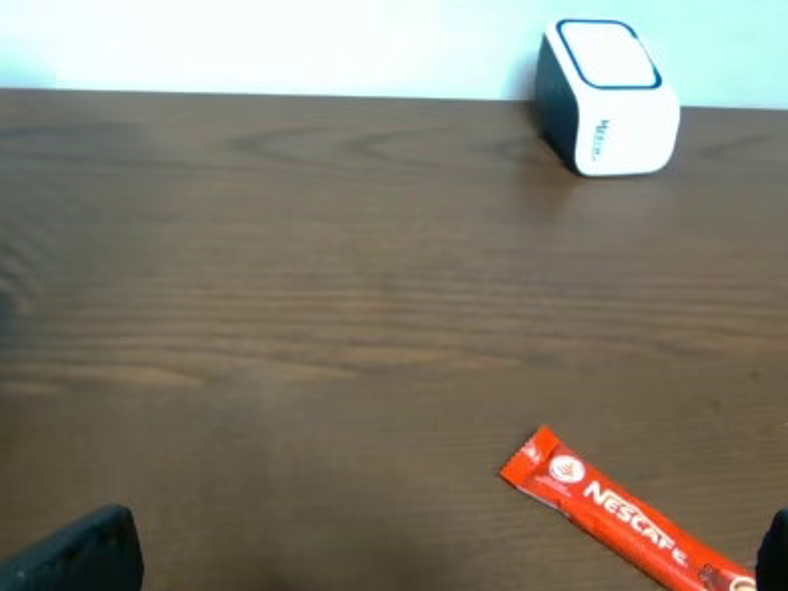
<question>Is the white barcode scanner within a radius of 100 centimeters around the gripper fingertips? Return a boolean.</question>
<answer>true</answer>
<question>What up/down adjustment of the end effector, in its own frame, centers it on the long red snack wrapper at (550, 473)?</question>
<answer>down 11.4 centimeters</answer>
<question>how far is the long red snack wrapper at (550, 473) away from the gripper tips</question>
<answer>about 19.5 centimeters</answer>
